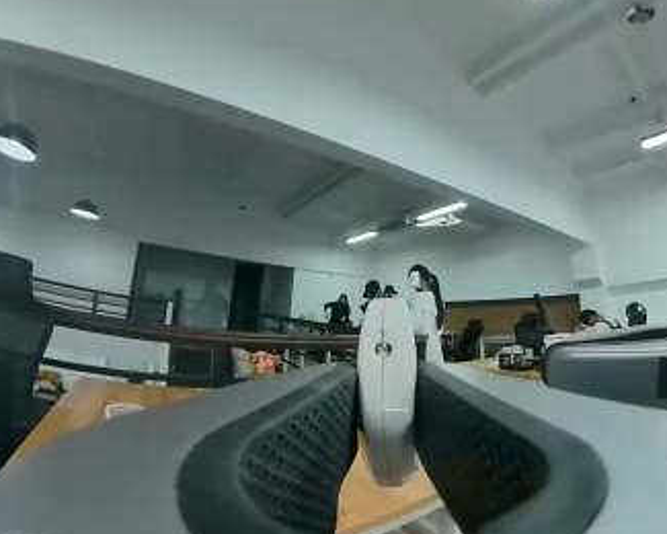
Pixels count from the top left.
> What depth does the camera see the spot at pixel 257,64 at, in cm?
The camera is 169.3 centimeters from the spot at pixel 257,64.
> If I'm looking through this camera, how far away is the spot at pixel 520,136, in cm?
That's 317.8 centimeters.
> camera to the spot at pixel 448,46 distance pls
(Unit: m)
I'd say 2.523 meters.
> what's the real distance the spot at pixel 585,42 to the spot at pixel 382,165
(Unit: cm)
The distance is about 248.5 centimeters.
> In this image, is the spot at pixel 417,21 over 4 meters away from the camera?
No
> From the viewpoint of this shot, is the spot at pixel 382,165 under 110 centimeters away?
No
